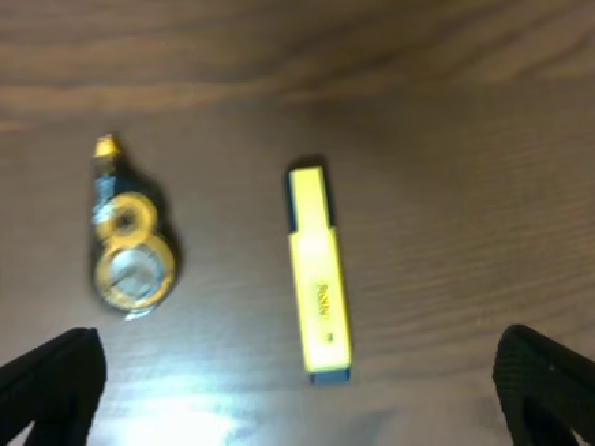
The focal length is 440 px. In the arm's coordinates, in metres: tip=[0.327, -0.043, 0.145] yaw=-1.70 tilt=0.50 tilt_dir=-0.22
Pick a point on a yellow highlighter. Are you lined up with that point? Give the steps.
Yellow highlighter: at (322, 315)
Where the gripper would land: (284, 280)
Gap right in the picture ≈ 0.021 m
Gap up in the picture ≈ -0.017 m
Picture right, in the arm's axes = (cos(yaw), sin(yaw)) = (cos(-1.70), sin(-1.70)) = (-0.129, -0.992)
Picture up, in the arm's axes = (-sin(yaw), cos(yaw)) = (0.992, -0.129)
Move = gap right · picture right + gap up · picture up = 0.021 · (-0.129, -0.992) + (-0.017) · (0.992, -0.129) = (-0.020, -0.019) m
Goal = tip + move = (0.327, -0.043) + (-0.020, -0.019) = (0.307, -0.062) m
Distance to move = √((-0.020)² + (-0.019)²) = 0.028 m
Lined up (within 0.02 m)? 0.028 ≥ 0.02, so no
